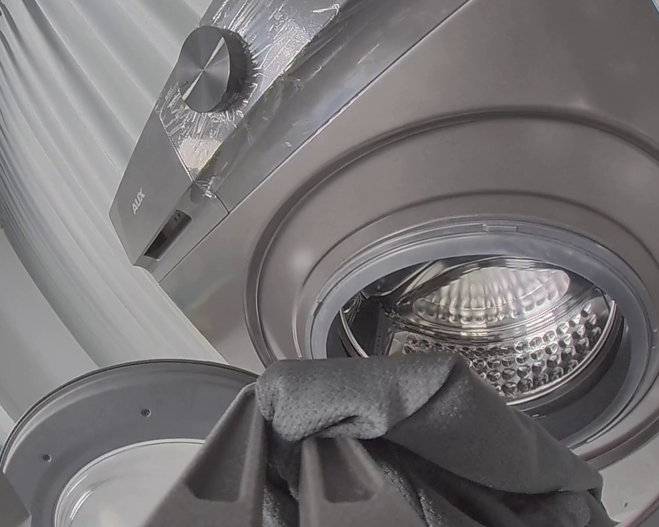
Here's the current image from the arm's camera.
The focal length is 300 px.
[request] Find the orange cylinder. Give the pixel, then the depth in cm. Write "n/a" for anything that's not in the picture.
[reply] n/a
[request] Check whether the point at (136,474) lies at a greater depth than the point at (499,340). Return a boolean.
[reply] False
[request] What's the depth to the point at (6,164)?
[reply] Relative to the camera, the point at (6,164) sits at a depth of 155.6 centimetres.
